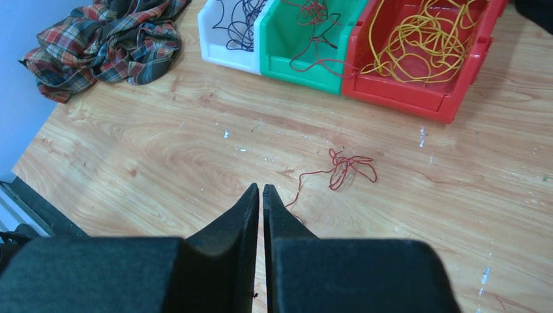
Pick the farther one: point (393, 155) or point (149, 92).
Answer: point (149, 92)
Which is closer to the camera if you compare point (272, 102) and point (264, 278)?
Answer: point (264, 278)
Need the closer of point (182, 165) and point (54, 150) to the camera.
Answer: point (182, 165)
